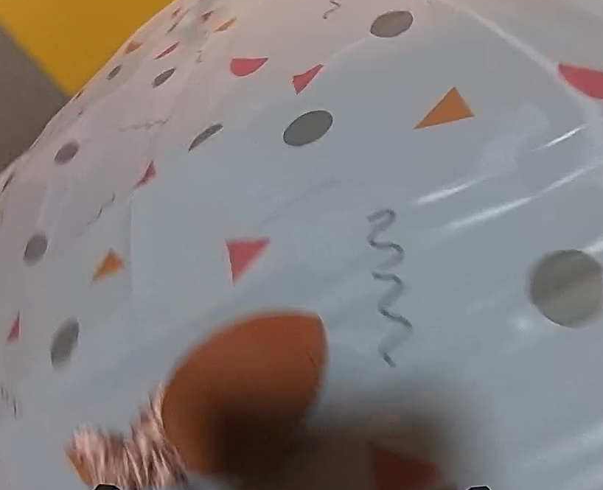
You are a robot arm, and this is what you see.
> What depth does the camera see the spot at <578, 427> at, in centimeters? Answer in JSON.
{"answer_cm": 11.5}
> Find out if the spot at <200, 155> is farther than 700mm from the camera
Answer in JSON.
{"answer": false}
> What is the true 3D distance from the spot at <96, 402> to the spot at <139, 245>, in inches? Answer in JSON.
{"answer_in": 4.1}
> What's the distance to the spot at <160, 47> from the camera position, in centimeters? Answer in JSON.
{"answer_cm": 56.1}
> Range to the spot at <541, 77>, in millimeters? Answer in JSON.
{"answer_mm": 201}
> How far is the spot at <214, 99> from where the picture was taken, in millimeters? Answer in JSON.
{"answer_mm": 349}
